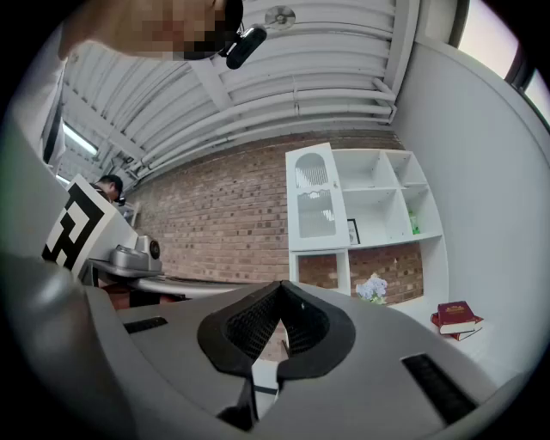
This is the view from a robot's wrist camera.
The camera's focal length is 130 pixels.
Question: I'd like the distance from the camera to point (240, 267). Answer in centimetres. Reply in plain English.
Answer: The depth of point (240, 267) is 99.3 cm.

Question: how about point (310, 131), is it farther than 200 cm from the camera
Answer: No.

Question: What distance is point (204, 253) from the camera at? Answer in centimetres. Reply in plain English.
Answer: Point (204, 253) is at a depth of 109.1 cm.

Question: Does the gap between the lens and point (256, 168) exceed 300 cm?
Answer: No.

